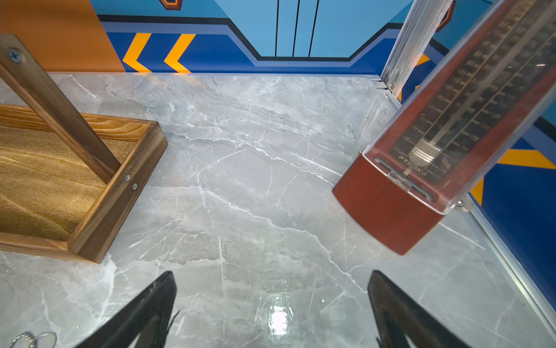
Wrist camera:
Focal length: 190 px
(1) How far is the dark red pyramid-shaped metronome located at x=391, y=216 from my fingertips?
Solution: 139 mm
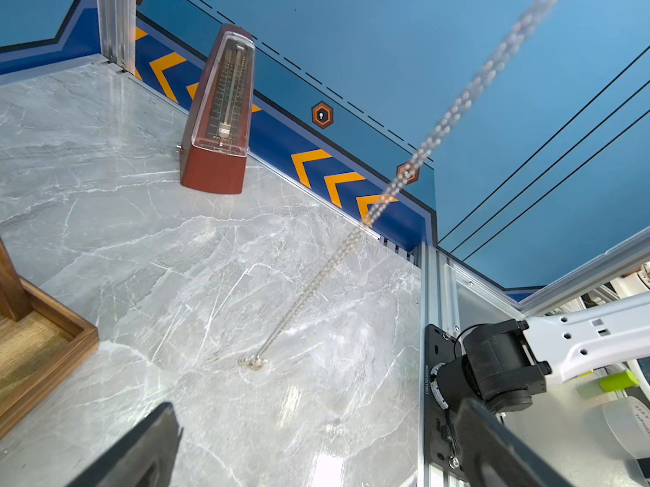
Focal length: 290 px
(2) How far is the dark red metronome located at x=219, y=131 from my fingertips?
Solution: 397 mm
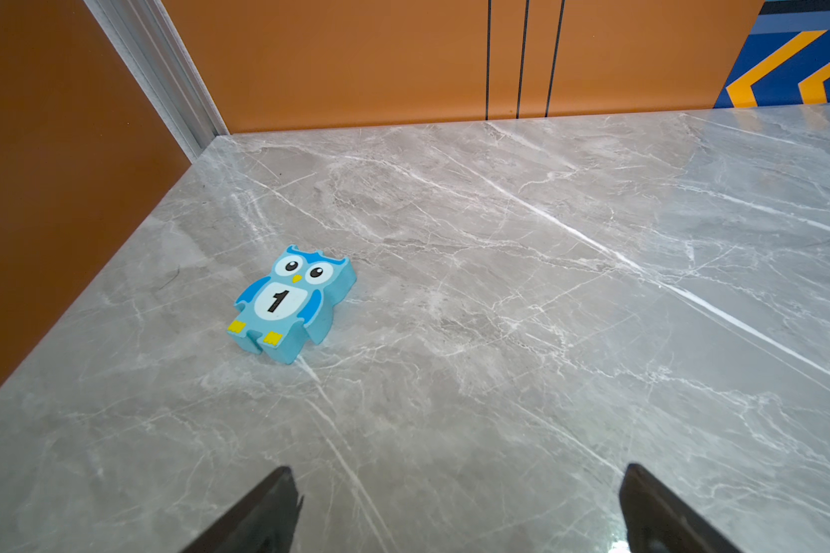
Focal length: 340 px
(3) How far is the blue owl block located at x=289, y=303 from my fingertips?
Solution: 146 mm
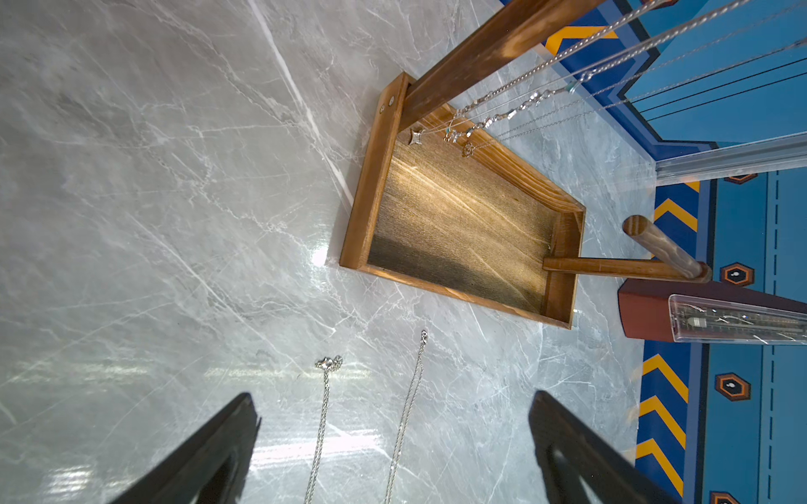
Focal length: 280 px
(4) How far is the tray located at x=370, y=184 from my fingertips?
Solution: 155 mm
